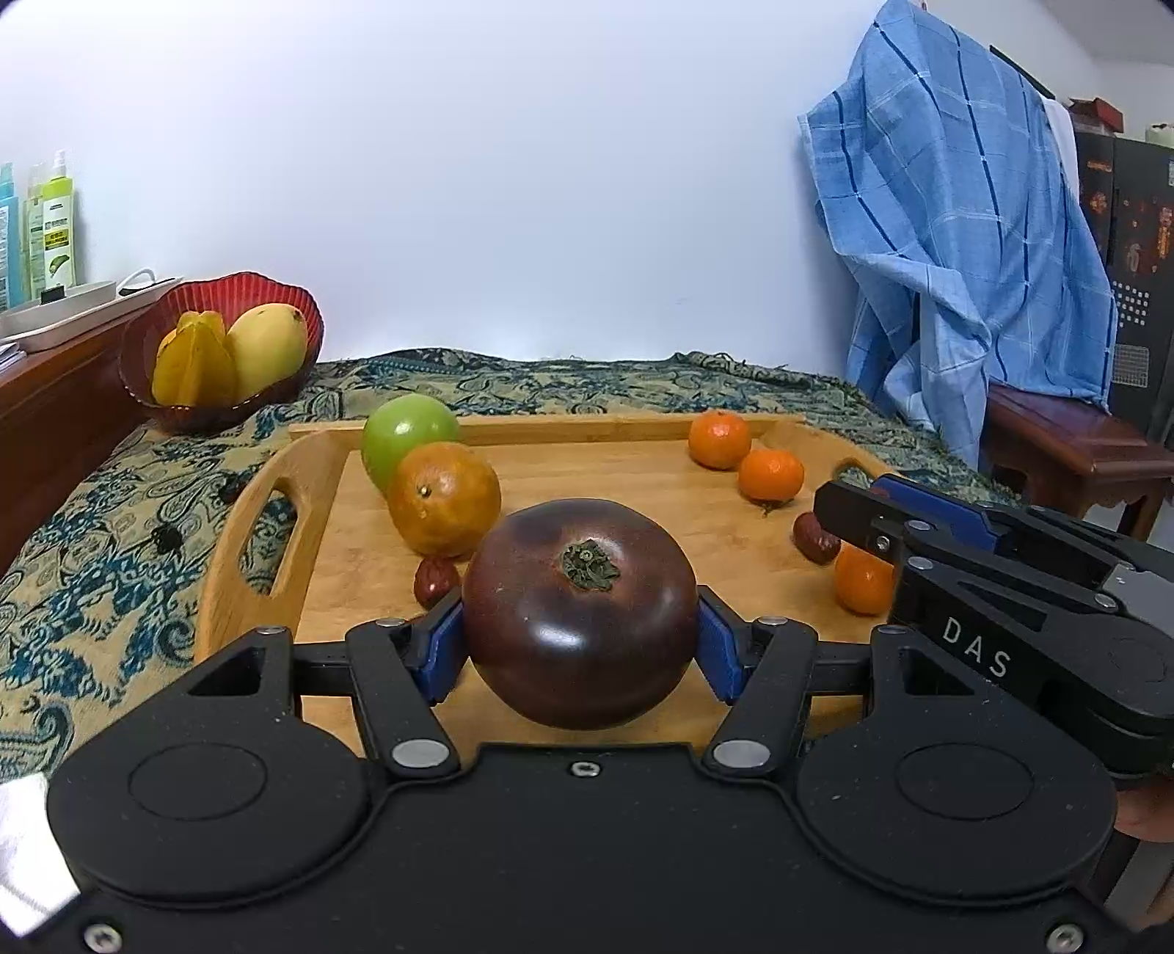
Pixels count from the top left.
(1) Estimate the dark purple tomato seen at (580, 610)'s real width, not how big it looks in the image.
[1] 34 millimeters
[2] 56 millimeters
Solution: 2
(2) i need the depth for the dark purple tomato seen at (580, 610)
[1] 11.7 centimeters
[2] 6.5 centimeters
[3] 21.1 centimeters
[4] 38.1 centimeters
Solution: 1
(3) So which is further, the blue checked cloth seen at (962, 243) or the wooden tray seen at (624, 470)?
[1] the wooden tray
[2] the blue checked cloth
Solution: 2
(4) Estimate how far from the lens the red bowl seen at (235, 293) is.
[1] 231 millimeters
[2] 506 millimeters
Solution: 2
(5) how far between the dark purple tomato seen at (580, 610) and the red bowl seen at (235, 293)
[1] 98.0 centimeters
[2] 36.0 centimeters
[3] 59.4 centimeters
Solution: 3
